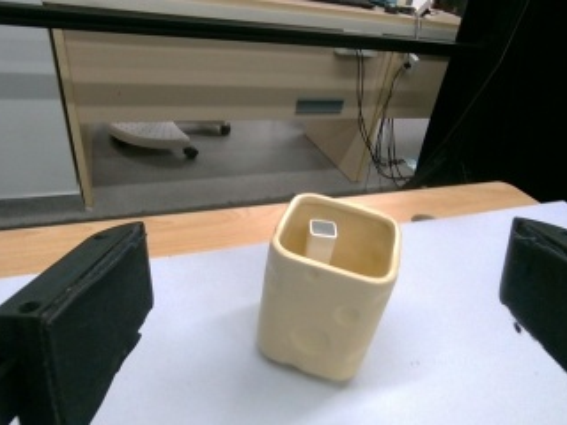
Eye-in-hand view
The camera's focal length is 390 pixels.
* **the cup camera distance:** 0.233m
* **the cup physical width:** 0.079m
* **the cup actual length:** 0.126m
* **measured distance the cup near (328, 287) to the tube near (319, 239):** 0.056m
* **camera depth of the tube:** 0.283m
